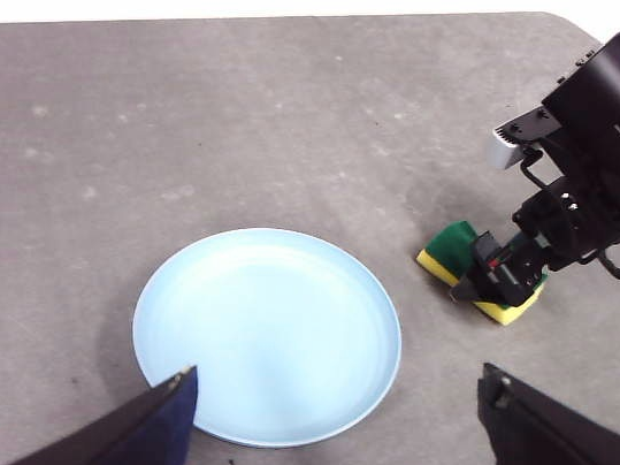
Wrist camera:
How wide is the plate, so I know how far to open the claw?
=> The physical width of the plate comes out to 19.7 cm.
